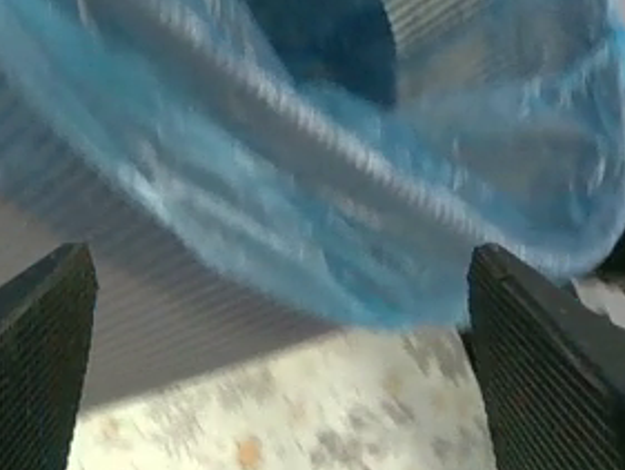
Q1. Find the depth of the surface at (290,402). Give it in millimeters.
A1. About 584 millimeters from the camera.

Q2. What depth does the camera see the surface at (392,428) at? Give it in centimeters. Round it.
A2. Approximately 64 centimeters.

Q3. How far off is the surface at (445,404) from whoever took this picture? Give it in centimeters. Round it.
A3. Close to 68 centimeters.

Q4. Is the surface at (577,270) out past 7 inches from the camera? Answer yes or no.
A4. yes

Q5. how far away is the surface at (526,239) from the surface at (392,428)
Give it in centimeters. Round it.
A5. It comes to 39 centimeters.

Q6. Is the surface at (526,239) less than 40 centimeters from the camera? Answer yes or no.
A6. yes

